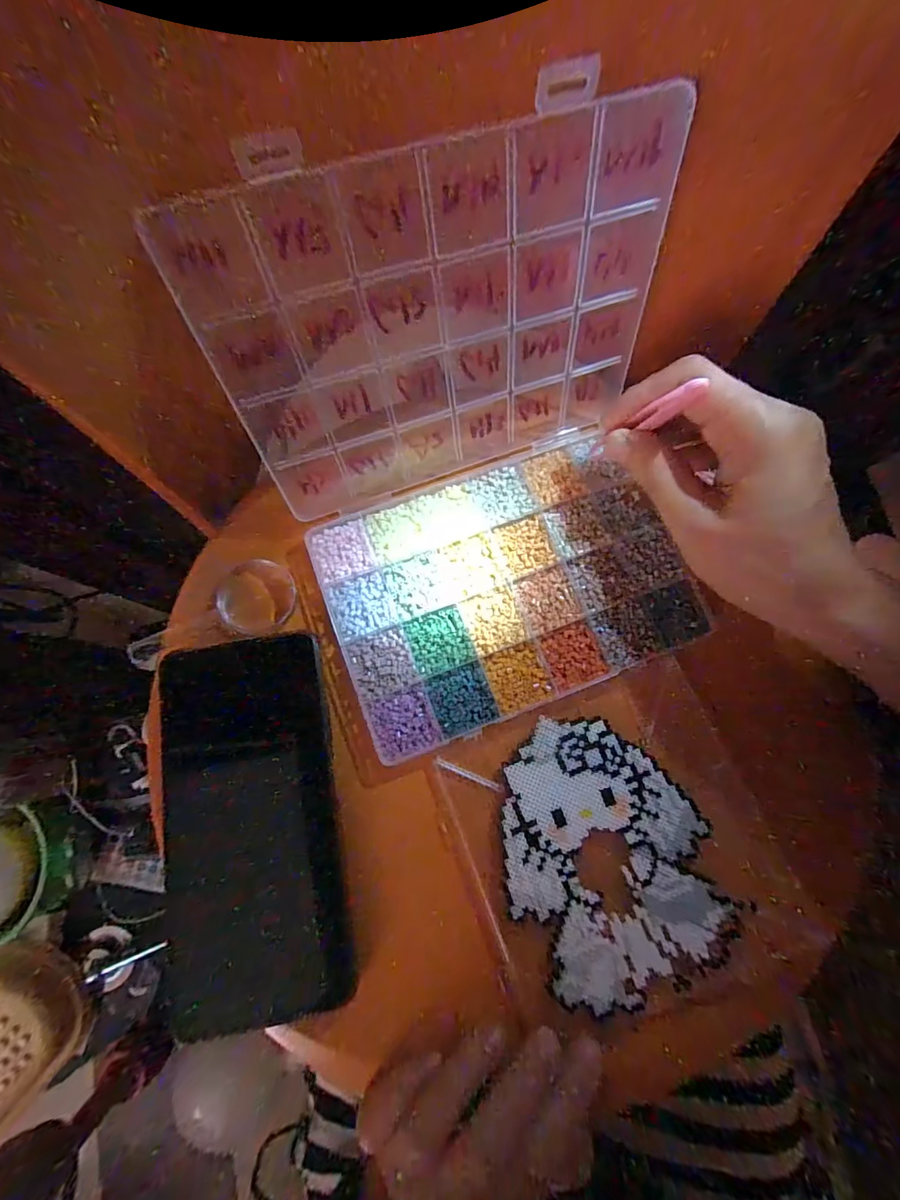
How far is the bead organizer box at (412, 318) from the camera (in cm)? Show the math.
Edge pixels: (160, 279), (695, 95)
Physical span ≈ 24.3 cm
Span in pixels = √((695 − 160)² + (279 − 95)²) = 566 px
Focal length ≈ 450 px
Distance from the camera = focal length × physical span / span in pixels = 450 × 24.3 / 566 = 19.3 cm
